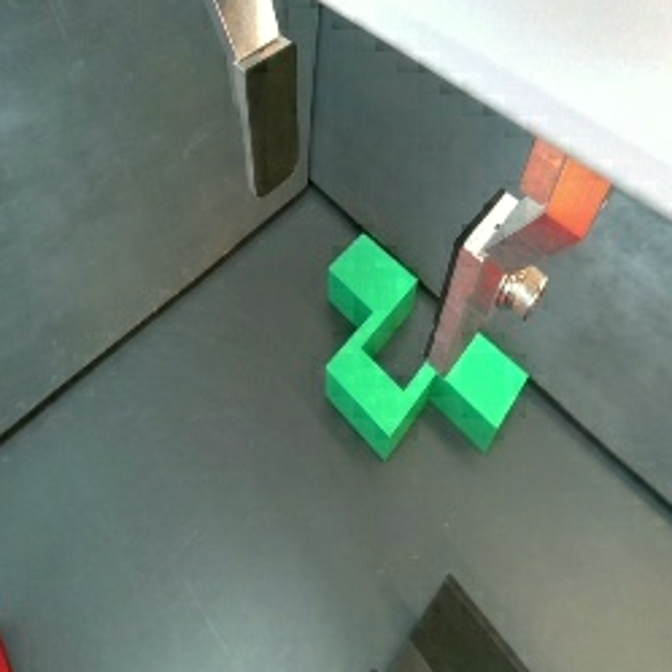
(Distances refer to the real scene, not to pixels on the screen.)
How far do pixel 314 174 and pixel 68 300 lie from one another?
0.245 meters

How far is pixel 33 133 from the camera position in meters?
0.303

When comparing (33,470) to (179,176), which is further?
(179,176)

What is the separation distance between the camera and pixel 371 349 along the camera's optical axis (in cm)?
33.9

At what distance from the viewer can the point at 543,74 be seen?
0.064 meters

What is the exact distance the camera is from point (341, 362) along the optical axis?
0.312 m

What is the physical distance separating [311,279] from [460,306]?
27.3cm

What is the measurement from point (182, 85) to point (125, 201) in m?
0.091

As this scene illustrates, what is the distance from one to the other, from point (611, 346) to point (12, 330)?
44.0 centimetres

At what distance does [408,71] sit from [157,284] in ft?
0.870

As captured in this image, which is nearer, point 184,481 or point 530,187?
point 530,187

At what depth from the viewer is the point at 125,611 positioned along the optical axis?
0.260 m

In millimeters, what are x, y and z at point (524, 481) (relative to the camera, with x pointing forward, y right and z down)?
(306, 136, 79)

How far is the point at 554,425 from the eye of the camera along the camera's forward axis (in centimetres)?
32.8

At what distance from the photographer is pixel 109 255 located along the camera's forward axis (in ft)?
1.103

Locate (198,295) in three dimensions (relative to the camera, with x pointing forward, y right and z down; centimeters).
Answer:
(37.7, -12.4, -2.7)

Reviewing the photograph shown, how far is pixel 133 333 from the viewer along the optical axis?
35.6 centimetres

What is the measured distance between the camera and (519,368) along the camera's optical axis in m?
0.313

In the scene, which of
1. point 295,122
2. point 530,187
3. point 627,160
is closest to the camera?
point 627,160

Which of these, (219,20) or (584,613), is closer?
(219,20)

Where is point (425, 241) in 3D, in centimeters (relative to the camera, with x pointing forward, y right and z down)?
(38.1, 8.0, -6.4)

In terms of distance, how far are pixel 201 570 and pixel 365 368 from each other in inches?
5.96

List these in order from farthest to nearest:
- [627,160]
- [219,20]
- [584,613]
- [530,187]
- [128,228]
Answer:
[128,228] → [584,613] → [219,20] → [530,187] → [627,160]
